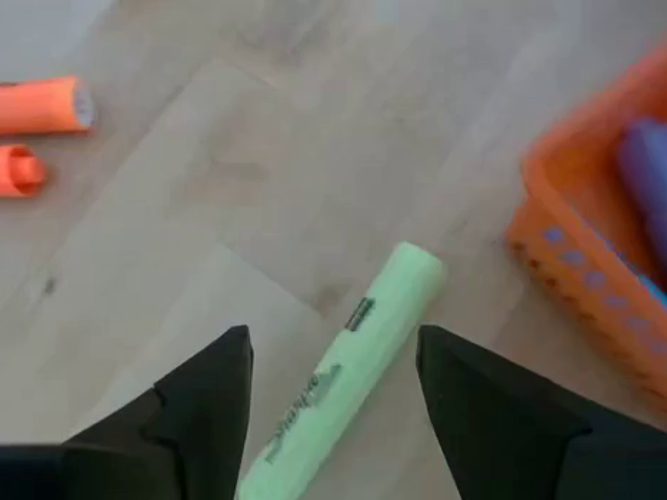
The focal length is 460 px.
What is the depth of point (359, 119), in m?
0.170
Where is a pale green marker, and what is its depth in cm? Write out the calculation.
Pixel: (343, 375)
Edge pixels: (315, 373), (361, 404)
Apparent size = √((361 − 315)² + (404 − 373)²) = 55 px
True size ≈ 1.7 cm
Depth = focal length × true size / apparent size = 460 × 1.7 / 55 = 14.2 cm
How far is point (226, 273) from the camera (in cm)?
16.4
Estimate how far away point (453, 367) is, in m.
0.087
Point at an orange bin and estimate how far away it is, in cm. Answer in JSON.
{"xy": [627, 272], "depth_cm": 9.8}
